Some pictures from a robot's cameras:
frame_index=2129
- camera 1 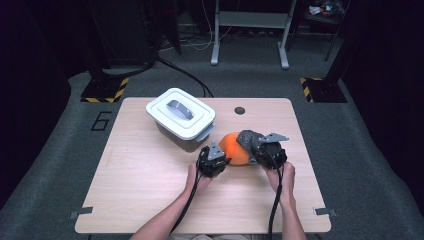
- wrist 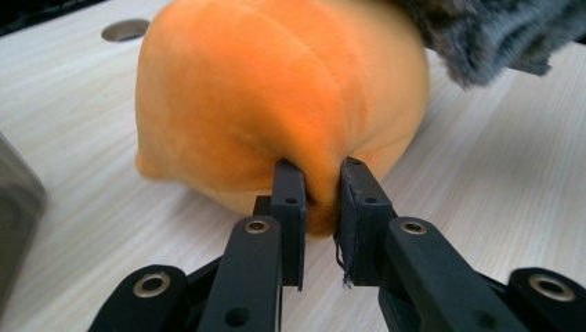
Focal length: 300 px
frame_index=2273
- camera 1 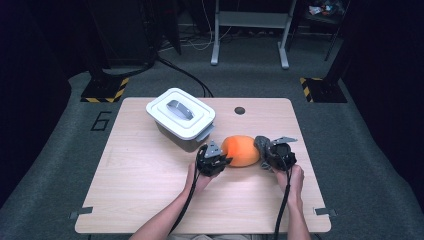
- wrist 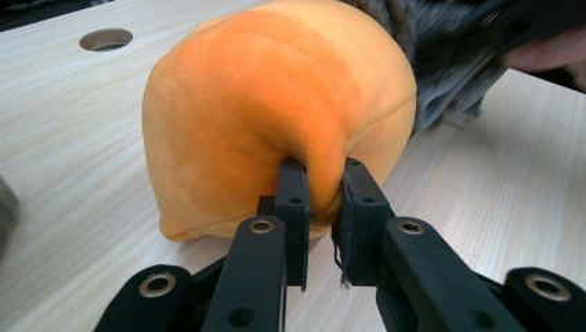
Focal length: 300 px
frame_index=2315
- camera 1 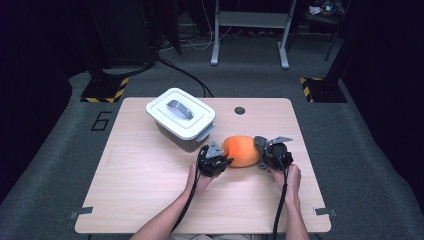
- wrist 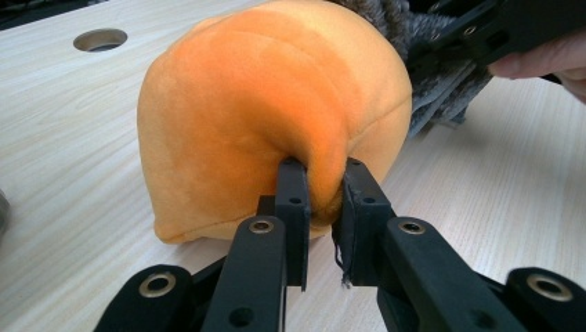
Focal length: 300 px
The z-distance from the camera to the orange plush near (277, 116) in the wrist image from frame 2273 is 8.5 cm.
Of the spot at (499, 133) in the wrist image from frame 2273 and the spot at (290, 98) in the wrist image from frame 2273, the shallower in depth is the spot at (290, 98) in the wrist image from frame 2273.
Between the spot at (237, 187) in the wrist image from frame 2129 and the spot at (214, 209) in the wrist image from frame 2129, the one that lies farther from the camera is the spot at (214, 209) in the wrist image from frame 2129.
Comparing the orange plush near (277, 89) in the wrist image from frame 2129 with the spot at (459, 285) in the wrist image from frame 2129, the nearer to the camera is the spot at (459, 285) in the wrist image from frame 2129.
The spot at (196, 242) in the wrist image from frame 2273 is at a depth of 16.5 cm.
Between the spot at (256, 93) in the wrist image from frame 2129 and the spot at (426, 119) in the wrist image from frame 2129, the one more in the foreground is the spot at (256, 93) in the wrist image from frame 2129.
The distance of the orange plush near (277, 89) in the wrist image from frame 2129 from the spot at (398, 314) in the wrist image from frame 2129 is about 6.0 cm.
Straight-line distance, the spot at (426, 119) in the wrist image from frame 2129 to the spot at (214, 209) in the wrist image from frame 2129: 15.8 cm.
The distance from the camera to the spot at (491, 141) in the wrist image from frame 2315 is 23.6 cm.
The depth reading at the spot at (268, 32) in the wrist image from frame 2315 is 8.5 cm.
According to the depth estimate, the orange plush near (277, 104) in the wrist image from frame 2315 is 8.4 cm from the camera.
